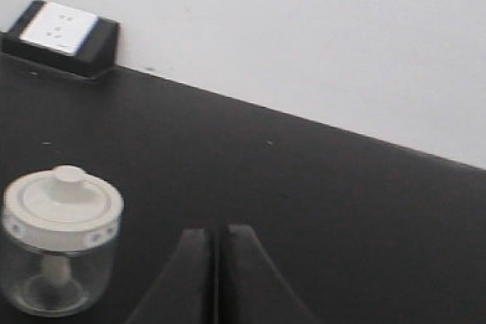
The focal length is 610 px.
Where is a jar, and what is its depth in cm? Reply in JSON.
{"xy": [61, 212], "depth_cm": 41.6}
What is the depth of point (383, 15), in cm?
83.2
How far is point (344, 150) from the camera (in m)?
0.823
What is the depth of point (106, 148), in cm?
69.9
